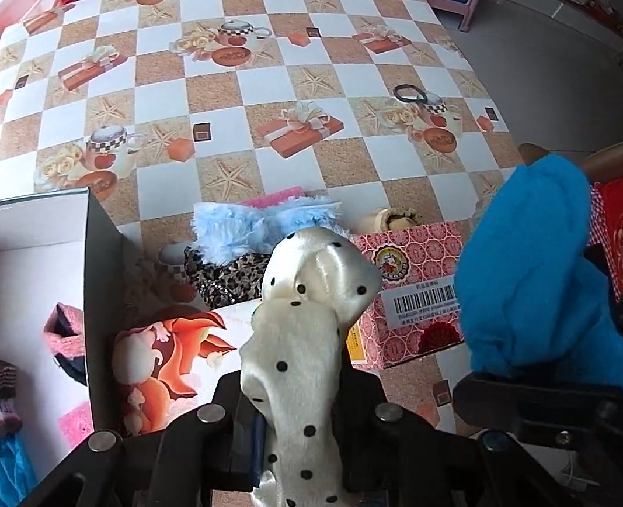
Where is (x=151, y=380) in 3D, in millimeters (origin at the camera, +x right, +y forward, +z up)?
(-115, 230, -92)

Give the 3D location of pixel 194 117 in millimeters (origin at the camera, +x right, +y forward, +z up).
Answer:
(-134, 377, 156)

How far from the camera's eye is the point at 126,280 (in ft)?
1.016

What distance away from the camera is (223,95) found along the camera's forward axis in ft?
1.296

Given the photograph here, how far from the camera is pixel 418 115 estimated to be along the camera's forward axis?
44.6 centimetres

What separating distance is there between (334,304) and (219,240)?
0.188 meters

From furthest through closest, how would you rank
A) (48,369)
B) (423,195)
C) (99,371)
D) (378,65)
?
(378,65) > (423,195) > (48,369) > (99,371)

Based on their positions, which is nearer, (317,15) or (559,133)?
(317,15)

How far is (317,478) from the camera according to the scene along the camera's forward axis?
6.4cm

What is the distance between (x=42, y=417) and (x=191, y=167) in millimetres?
301

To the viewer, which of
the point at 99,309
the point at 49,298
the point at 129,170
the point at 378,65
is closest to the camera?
the point at 99,309

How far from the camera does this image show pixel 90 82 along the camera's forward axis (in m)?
0.365

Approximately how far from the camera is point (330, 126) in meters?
0.409

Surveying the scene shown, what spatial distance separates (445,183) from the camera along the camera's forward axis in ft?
1.370

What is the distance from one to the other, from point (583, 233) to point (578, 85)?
2.530 meters

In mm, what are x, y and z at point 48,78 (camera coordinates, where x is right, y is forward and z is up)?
(-361, 352, 243)

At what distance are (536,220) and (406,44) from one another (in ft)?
1.760

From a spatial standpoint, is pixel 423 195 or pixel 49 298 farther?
pixel 423 195

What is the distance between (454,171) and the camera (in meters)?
0.428

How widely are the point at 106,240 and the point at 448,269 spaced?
263mm

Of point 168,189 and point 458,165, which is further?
point 458,165

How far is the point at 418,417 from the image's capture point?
0.078 metres

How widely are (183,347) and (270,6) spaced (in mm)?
506
